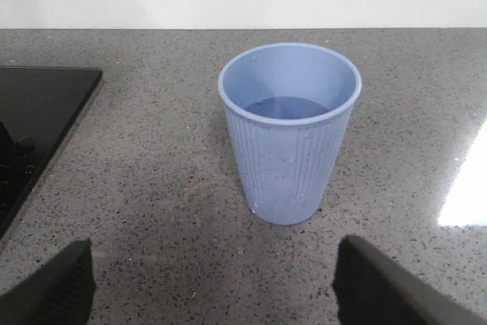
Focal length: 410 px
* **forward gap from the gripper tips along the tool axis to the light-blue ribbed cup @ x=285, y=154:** 4.7 inches.
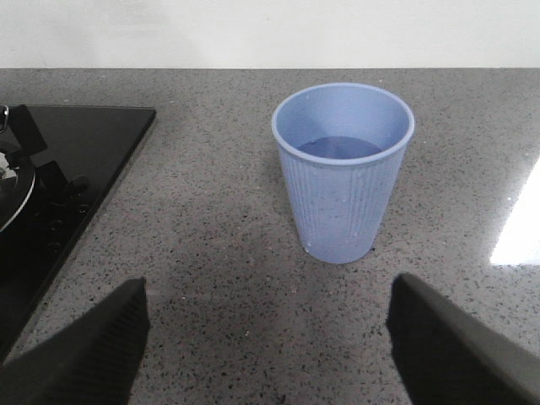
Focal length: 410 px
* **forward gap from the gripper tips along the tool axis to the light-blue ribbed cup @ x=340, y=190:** 4.6 inches.
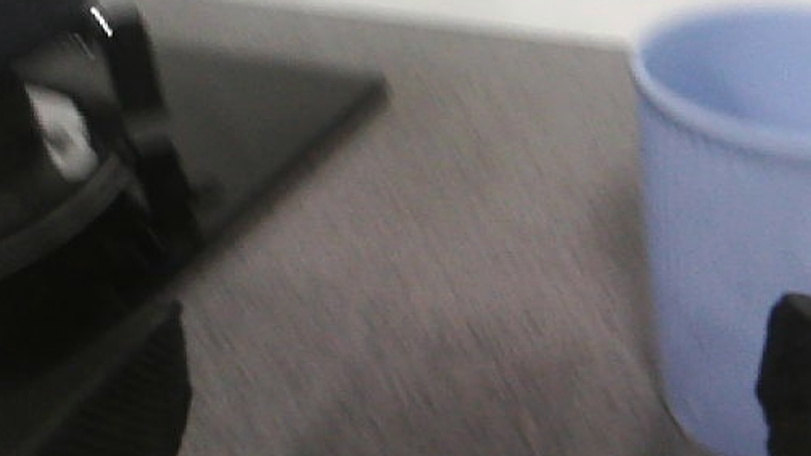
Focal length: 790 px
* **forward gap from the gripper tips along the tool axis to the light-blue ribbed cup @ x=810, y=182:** 1.8 inches.
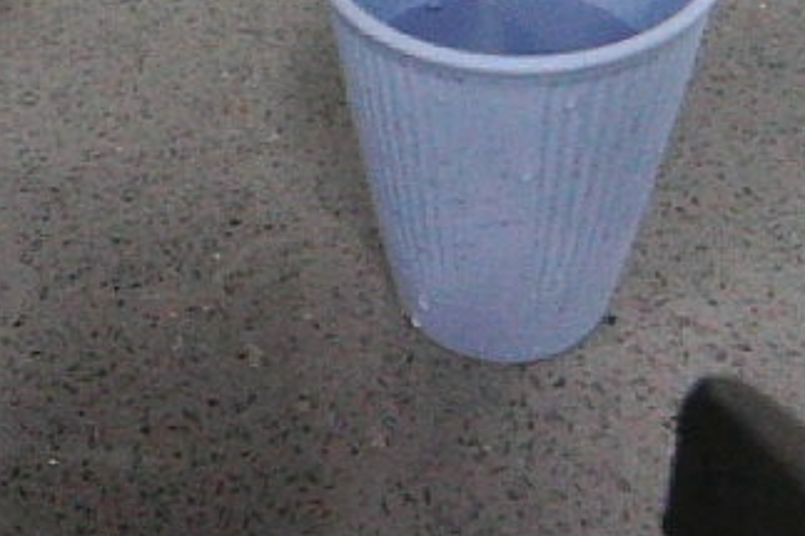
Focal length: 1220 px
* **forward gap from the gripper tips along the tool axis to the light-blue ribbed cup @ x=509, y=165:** 4.7 inches.
